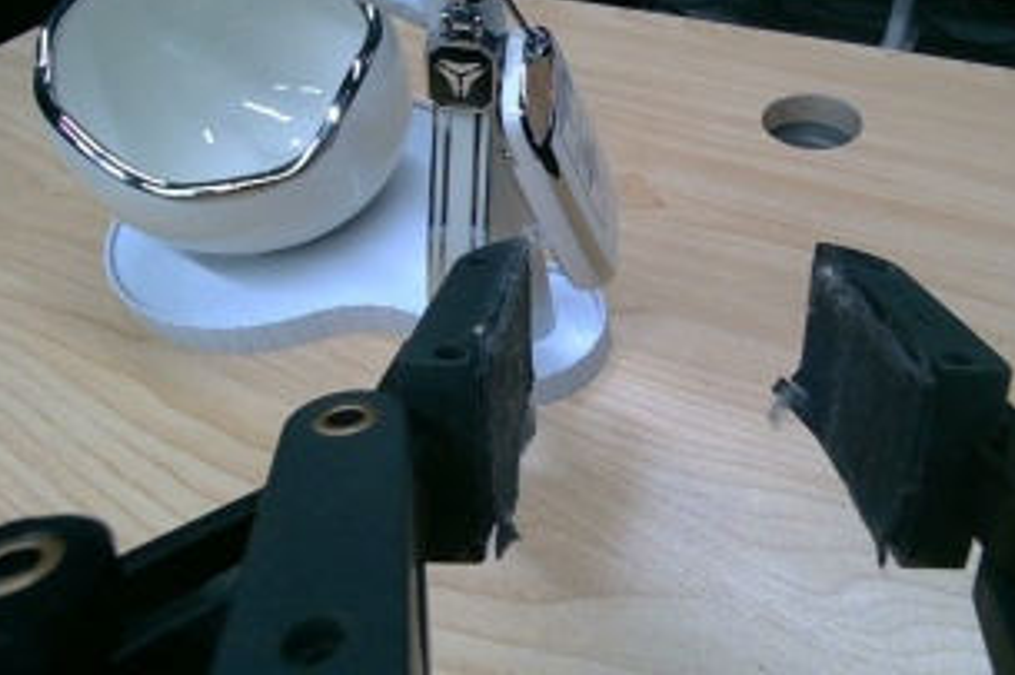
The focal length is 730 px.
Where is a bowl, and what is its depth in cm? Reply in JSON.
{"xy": [221, 91], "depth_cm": 32.1}
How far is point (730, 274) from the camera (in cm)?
29.7
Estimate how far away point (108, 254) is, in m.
0.311
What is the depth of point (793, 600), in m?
0.205
